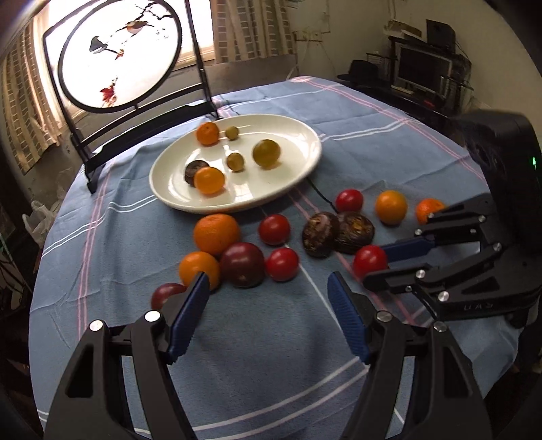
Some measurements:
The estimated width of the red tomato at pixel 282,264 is 2.9 cm.
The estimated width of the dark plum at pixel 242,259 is 3.8 cm.
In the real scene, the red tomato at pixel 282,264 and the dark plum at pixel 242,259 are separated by 3.2 cm, point to point.
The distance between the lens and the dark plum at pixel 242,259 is 16.6 cm.
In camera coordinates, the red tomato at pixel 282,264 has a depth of 16.8 cm.
